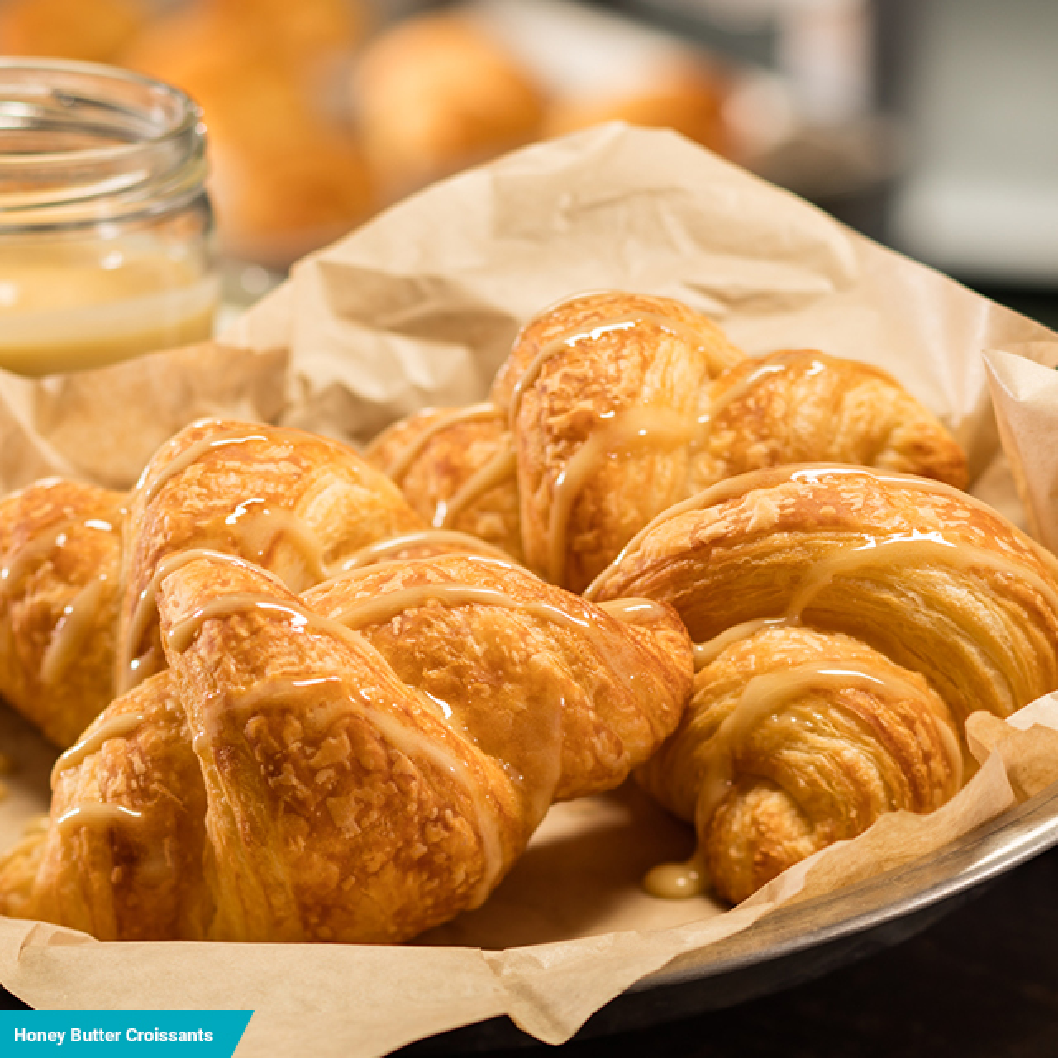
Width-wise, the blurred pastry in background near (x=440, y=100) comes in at 8.0 centimetres.
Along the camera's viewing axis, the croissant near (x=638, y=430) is 37.4 centimetres out.
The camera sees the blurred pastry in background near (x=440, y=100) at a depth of 86.4 centimetres.
